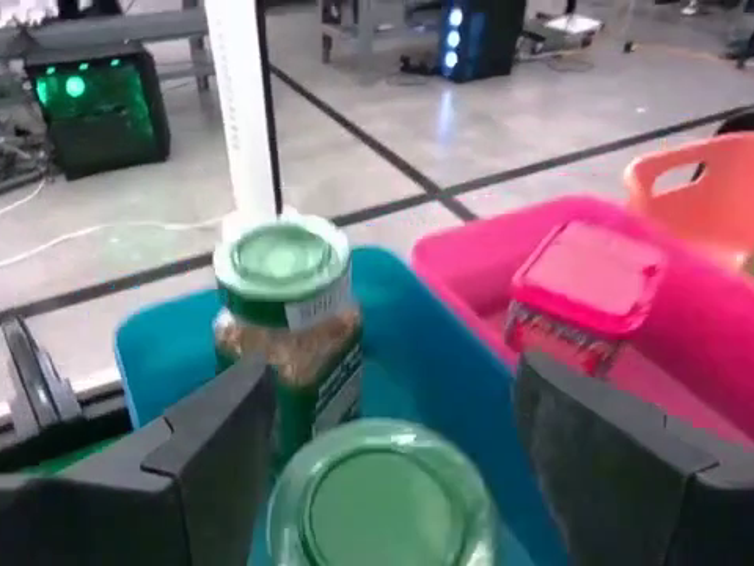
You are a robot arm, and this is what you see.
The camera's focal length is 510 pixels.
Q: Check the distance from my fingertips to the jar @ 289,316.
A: 5.4 centimeters
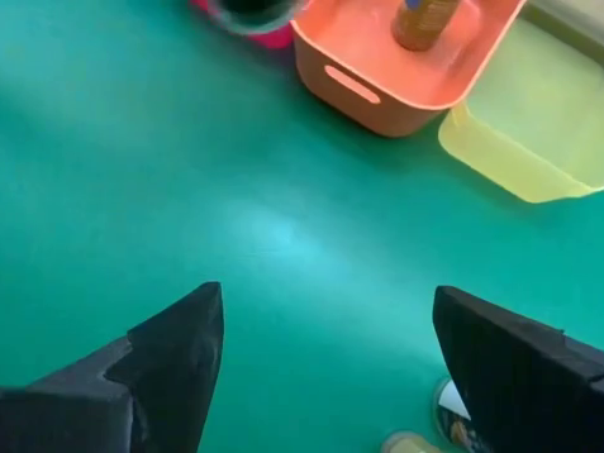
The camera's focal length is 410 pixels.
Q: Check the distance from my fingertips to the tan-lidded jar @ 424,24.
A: 31.7 centimeters
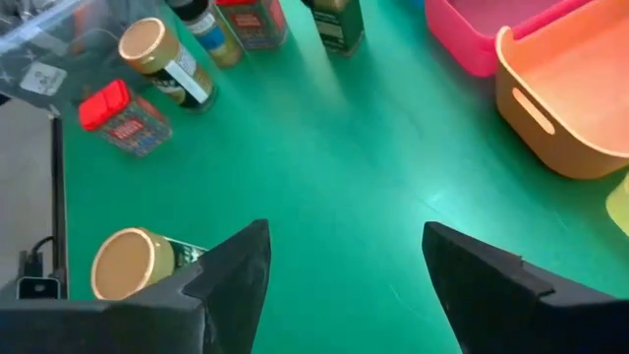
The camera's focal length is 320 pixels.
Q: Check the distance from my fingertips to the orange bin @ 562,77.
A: 32.7 centimeters
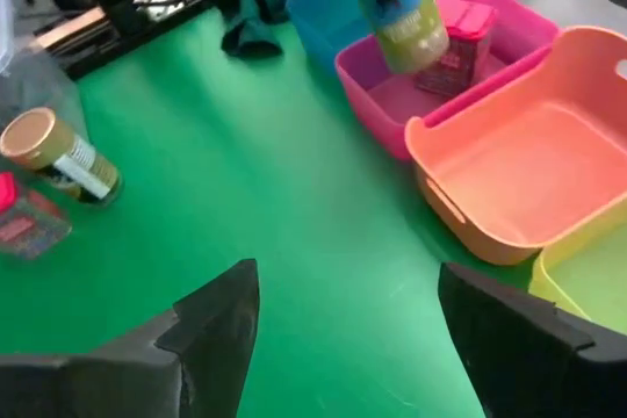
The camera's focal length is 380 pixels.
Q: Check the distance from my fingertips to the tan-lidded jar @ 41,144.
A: 37.3 centimeters
